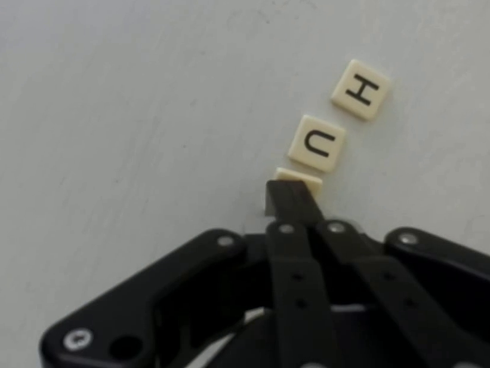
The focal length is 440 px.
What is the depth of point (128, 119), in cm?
17.6
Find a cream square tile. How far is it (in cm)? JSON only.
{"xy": [363, 88], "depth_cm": 18.0}
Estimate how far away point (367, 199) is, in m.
0.182
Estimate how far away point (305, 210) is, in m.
0.142
